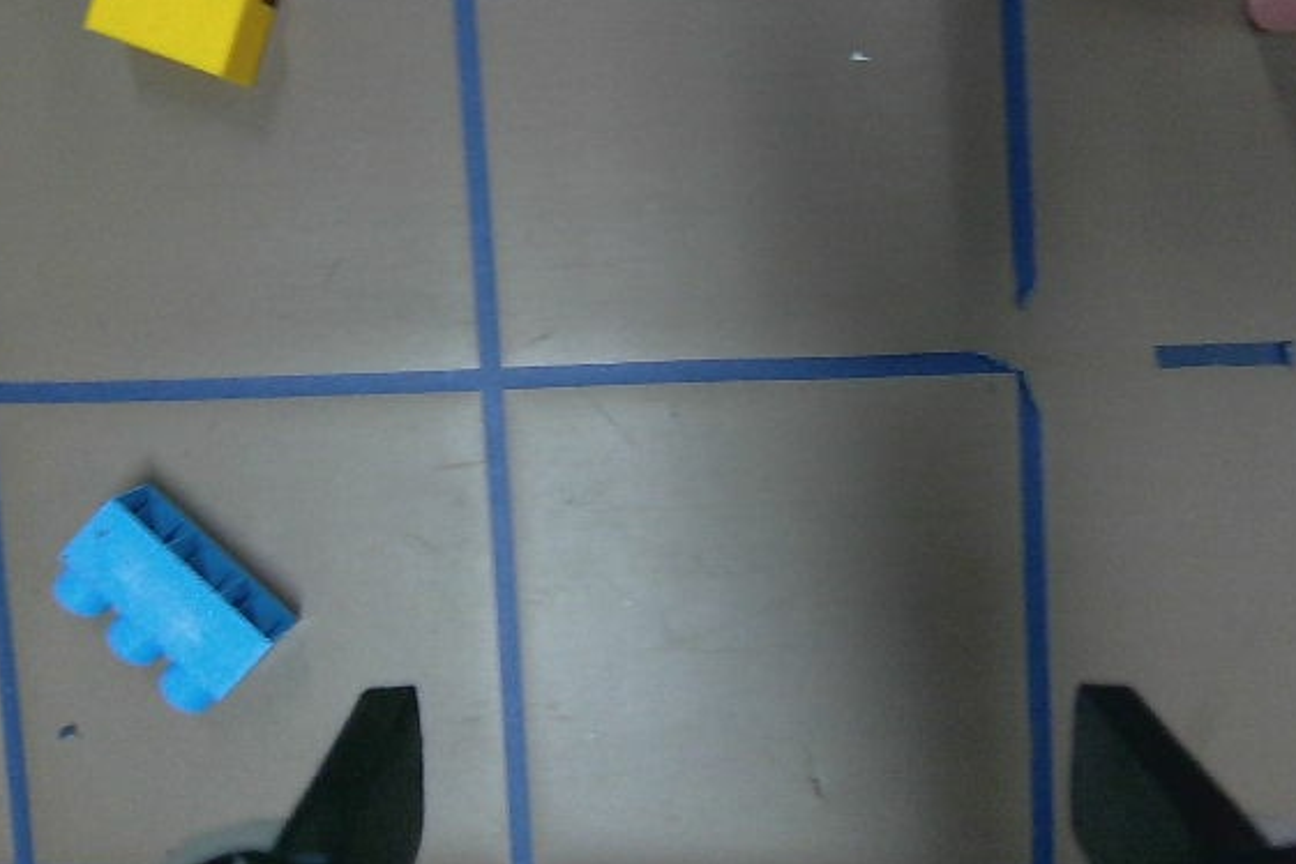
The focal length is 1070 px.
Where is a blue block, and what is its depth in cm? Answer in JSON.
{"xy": [144, 563], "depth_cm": 46.7}
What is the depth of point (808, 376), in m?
0.480
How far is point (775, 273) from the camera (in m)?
0.478
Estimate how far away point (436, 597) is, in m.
0.494
